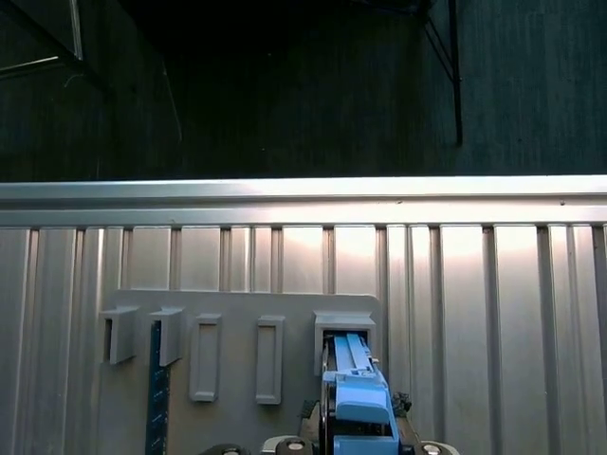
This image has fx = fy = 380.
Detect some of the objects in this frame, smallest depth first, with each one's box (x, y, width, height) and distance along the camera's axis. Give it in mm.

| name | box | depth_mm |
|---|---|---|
| dark blue strip | [145, 321, 25, 134] | 255 |
| gray plastic board | [99, 290, 287, 165] | 267 |

